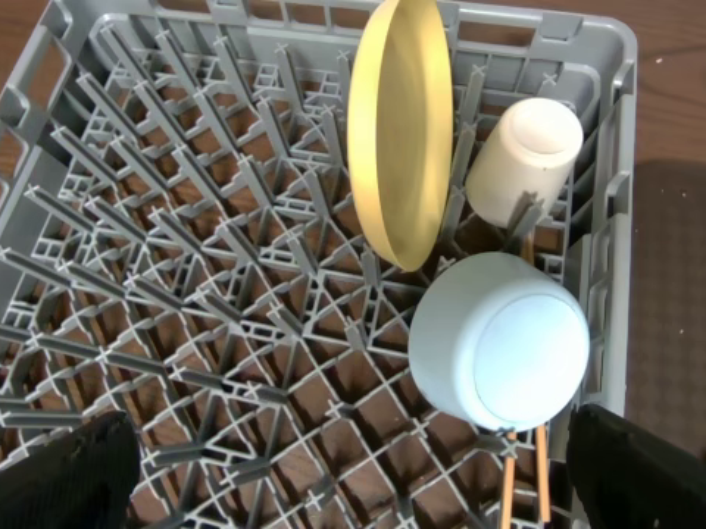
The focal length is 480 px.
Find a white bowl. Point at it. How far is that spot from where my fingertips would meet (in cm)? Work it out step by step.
Where the fingertips would meet: at (341, 434), depth ≈ 9.5 cm
White bowl: at (497, 337), depth ≈ 27.8 cm
Forward = object depth - fingertip depth = 27.8 - 9.5 = 18.3 cm
Right of the fingertips ≈ 8.9 cm
Down from the fingertips ≈ 0.8 cm
Distance = √(forward² + right² + down²) = √(18.3² + 8.9² + 0.8²) = 20.4 cm
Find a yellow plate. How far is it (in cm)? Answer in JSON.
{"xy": [399, 124], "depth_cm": 35.6}
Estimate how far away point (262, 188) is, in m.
0.400
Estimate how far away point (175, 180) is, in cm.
44.8
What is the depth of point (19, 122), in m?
0.411
